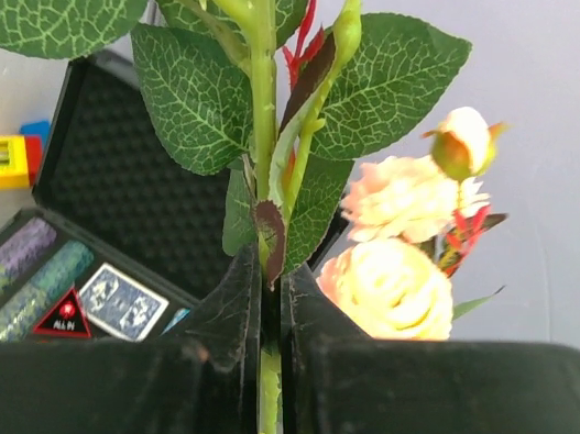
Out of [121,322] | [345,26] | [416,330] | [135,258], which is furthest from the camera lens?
[135,258]

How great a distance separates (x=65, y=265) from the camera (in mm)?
535

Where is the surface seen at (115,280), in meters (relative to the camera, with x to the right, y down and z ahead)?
(-0.205, 0.074, 0.553)

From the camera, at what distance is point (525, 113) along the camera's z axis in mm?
346

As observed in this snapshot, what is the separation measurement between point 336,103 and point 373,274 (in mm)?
137

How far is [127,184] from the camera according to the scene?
555 mm

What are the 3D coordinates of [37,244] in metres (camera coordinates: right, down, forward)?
(-0.289, 0.032, 0.538)

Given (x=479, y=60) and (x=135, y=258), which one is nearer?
(x=479, y=60)

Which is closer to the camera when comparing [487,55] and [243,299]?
[243,299]

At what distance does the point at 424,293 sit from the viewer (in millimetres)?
217

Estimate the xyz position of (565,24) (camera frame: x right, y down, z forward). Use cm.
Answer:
(18.1, -12.7, 31.0)

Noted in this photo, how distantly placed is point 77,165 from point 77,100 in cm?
8.1

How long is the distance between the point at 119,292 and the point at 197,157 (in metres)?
0.480

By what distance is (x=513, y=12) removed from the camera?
330 millimetres

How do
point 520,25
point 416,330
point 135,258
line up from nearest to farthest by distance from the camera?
point 416,330
point 520,25
point 135,258

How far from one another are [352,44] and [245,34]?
0.022m

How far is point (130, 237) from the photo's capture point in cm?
58.2

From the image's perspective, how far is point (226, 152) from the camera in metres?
0.111

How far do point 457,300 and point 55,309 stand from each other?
0.411 metres

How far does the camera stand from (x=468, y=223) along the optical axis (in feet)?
0.747

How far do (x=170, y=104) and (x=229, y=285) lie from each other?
4.3 cm

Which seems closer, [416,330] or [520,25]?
[416,330]

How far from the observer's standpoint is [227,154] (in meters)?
0.111
